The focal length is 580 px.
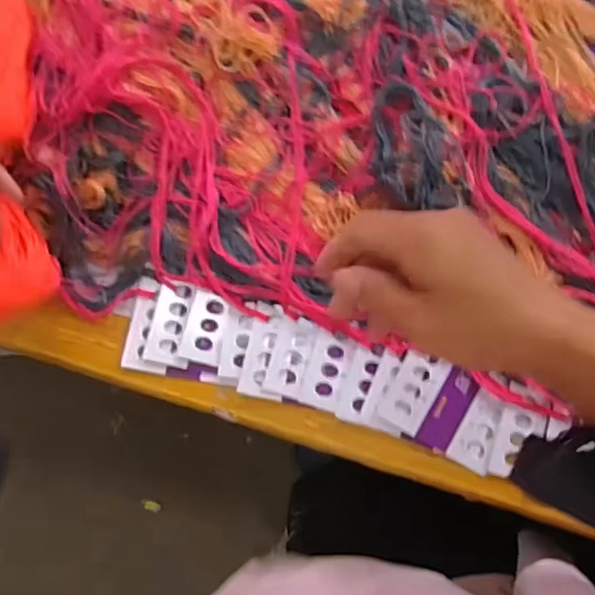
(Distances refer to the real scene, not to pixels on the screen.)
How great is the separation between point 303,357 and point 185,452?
0.772 m

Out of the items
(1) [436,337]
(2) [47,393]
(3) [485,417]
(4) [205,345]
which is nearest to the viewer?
(1) [436,337]

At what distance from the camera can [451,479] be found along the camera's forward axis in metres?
0.358

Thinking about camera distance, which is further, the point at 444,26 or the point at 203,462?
the point at 203,462

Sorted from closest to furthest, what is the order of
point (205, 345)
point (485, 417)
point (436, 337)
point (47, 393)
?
point (436, 337)
point (485, 417)
point (205, 345)
point (47, 393)

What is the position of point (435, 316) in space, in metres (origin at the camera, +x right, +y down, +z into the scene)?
(0.066, 0.011, 0.264)

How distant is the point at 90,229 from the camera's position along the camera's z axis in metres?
0.435

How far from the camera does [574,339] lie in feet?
0.789

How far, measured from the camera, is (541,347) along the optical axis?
0.799 ft

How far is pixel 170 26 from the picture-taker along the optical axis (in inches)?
17.01

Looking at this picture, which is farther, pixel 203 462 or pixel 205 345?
pixel 203 462

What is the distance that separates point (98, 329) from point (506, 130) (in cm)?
31.2

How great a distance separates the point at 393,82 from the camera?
0.415 m

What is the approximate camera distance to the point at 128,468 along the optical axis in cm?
109.4

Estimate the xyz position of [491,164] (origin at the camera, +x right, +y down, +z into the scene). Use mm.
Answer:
(135, -87, 396)

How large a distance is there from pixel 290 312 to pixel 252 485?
768 mm

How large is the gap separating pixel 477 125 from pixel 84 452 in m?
0.947

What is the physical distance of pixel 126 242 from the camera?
0.431 m

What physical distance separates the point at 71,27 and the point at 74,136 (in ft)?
0.250

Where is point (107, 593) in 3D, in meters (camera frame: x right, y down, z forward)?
(-0.348, 0.560, 1.057)

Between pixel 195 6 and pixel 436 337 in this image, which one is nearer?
pixel 436 337

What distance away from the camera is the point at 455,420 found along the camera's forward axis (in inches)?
14.63

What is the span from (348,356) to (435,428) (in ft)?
0.255
